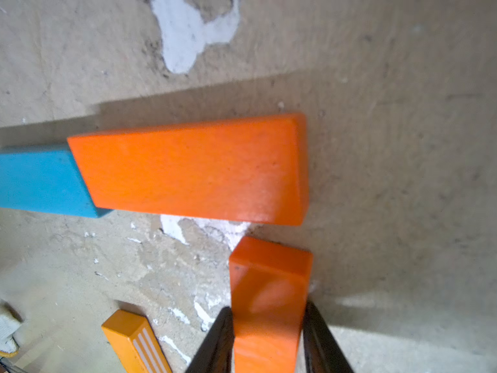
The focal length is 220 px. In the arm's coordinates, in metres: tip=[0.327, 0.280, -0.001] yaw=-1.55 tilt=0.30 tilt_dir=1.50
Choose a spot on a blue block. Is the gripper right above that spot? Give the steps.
Blue block: at (31, 178)
Going straight down, the gripper lands at: (268, 317)
Offset right in the image ≈ -0.114 m
Offset up in the image ≈ 0.048 m
Image right, in the arm's axes = (cos(yaw), sin(yaw)) = (cos(-1.55), sin(-1.55)) = (0.021, -1.000)
Image up, in the arm's axes = (-sin(yaw), cos(yaw)) = (1.000, 0.021)
Move = offset right × image right + offset up × image up = -0.114 × (0.021, -1.000) + 0.048 × (1.000, 0.021) = (0.046, 0.115) m
Target = tip + move = (0.327, 0.280) + (0.046, 0.115) = (0.373, 0.395) m
Distance to move = √(0.046² + 0.115²) = 0.124 m
Lined up (within 0.02 m)? 0.124 ≥ 0.02, so no
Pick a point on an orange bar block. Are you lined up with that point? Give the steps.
Orange bar block: at (270, 268)
Going straight down, the gripper lands at: (268, 317)
Offset right in the image ≈ 0.002 m
Offset up in the image ≈ 0.033 m
Image right, in the arm's axes = (cos(yaw), sin(yaw)) = (cos(-1.55), sin(-1.55)) = (0.021, -1.000)
Image up, in the arm's axes = (-sin(yaw), cos(yaw)) = (1.000, 0.021)
Move = offset right × image right + offset up × image up = 0.002 × (0.021, -1.000) + 0.033 × (1.000, 0.021) = (0.033, -0.001) m
Target = tip + move = (0.327, 0.280) + (0.033, -0.001) = (0.360, 0.279) m
Distance to move = √(0.033² + (-0.001)²) = 0.033 m
Lined up (within 0.02 m)? 0.033 ≥ 0.02, so no
